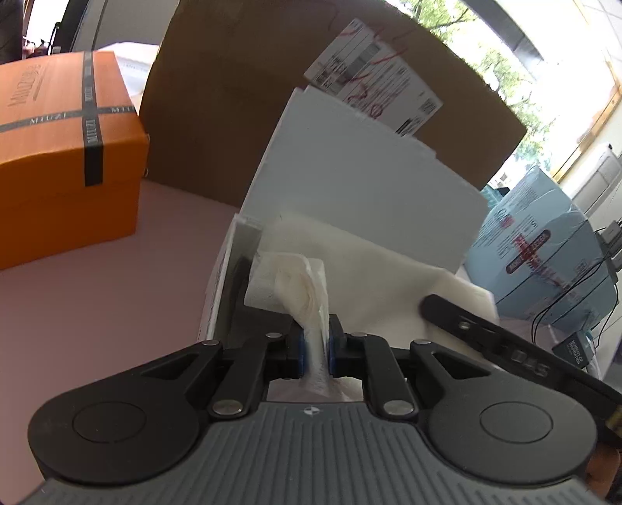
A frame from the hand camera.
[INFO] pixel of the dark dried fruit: can't see any dark dried fruit
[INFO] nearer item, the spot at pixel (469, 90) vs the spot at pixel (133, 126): spot at pixel (133, 126)
